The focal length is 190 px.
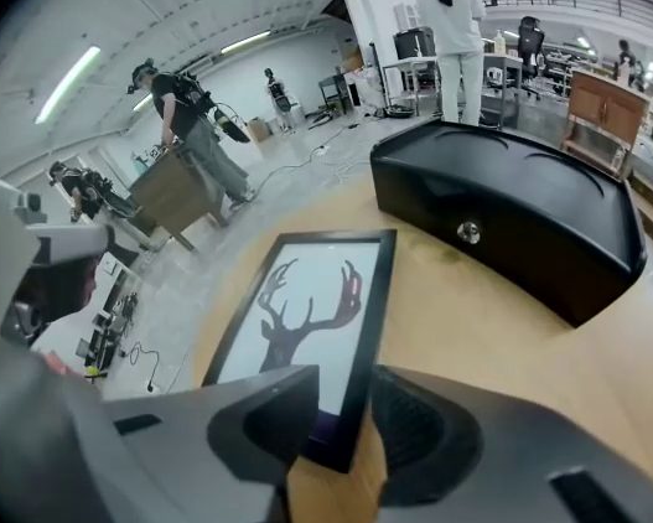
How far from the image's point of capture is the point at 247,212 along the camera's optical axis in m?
1.60

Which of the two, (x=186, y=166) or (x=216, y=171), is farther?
(x=216, y=171)

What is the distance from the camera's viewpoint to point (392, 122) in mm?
2099

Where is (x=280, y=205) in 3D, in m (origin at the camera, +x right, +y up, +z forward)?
(-0.360, 0.440, 1.428)

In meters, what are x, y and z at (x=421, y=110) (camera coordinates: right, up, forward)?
(1.375, 2.317, 2.192)

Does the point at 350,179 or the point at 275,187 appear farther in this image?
the point at 275,187

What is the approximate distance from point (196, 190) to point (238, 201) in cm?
48.3

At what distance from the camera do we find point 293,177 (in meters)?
1.72

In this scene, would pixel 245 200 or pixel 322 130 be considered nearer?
pixel 245 200

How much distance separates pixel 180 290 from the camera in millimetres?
1250

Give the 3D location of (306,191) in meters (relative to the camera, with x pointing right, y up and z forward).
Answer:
(-0.158, 0.543, 1.414)

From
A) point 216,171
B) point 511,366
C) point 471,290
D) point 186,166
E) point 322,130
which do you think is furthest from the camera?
point 322,130

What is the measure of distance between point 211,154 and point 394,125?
2.03 metres

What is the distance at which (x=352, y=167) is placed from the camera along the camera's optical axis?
4.635ft

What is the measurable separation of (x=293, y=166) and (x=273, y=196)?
0.61m

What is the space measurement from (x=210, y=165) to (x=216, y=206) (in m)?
0.36

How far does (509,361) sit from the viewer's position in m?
0.09

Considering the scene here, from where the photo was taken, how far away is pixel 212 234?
160.8 cm

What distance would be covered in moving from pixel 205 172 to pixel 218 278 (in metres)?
1.09

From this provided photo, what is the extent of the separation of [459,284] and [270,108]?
20.891 feet

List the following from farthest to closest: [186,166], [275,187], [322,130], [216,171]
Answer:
[322,130], [275,187], [216,171], [186,166]

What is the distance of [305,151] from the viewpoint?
2.21 m

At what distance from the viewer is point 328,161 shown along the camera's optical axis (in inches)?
66.36
